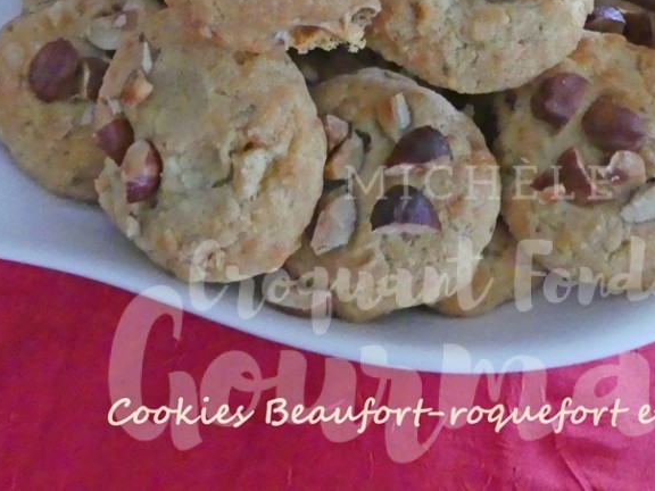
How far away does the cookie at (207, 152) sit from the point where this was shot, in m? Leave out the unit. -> 0.26
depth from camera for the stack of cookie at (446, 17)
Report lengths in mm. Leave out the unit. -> 256
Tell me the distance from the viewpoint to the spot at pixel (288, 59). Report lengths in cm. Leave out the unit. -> 26
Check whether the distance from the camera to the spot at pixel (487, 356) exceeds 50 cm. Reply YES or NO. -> NO
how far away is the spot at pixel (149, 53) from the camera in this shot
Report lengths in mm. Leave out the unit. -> 265
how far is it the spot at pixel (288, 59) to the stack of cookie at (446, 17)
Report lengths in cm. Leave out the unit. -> 3
